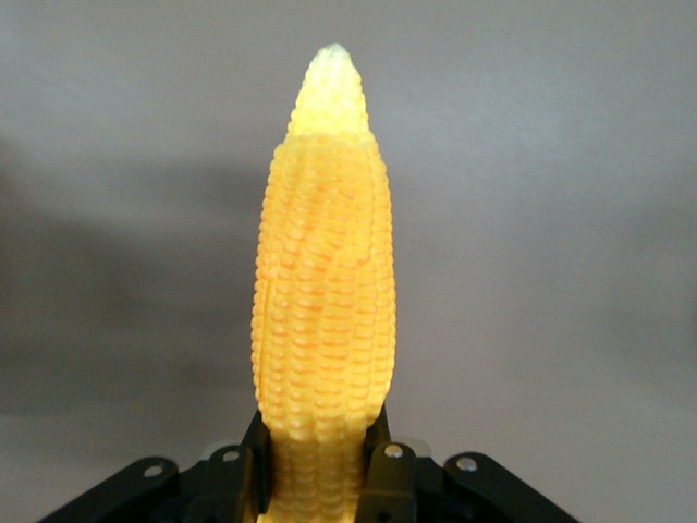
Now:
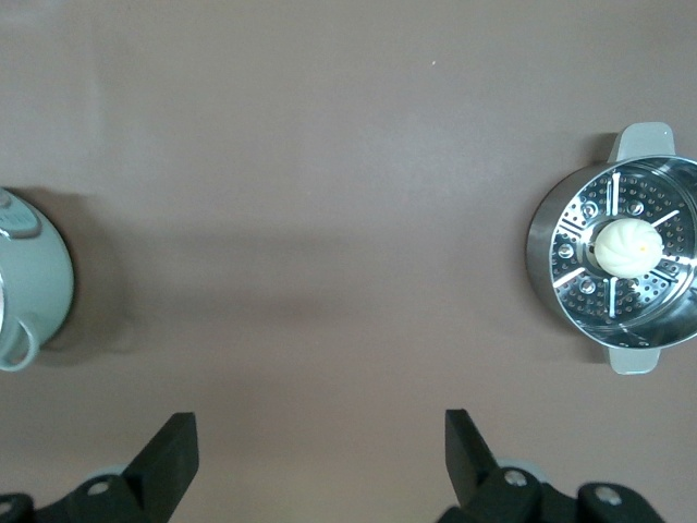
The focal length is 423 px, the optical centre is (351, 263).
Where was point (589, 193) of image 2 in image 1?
out of view
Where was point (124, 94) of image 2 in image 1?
out of view
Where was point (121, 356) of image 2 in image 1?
[54, 405]
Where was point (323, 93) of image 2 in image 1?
out of view
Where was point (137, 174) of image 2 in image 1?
[72, 110]
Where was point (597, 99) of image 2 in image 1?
out of view
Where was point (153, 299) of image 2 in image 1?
[102, 321]
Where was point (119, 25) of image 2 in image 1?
out of view
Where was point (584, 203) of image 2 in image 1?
out of view
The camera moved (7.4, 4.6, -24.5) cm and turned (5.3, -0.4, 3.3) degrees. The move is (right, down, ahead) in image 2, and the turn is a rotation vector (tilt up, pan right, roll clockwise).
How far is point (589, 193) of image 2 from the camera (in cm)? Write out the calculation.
Match in image 1: out of view, so can't triangulate
Estimated depth ≈ 56.4 cm
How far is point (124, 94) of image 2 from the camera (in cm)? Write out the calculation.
Match in image 1: out of view, so can't triangulate
Estimated depth ≈ 56.9 cm
